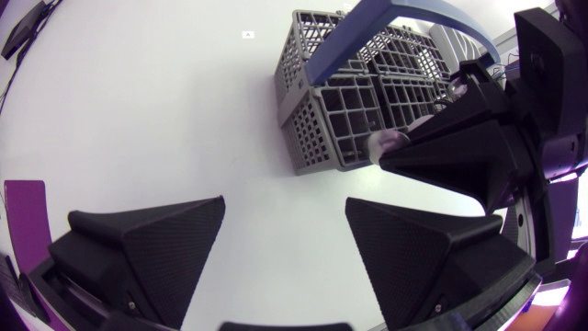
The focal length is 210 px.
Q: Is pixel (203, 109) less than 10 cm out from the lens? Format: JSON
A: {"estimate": false}
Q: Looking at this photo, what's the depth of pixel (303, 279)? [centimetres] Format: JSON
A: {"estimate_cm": 23.2}
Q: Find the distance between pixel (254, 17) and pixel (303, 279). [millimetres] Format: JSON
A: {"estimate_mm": 391}
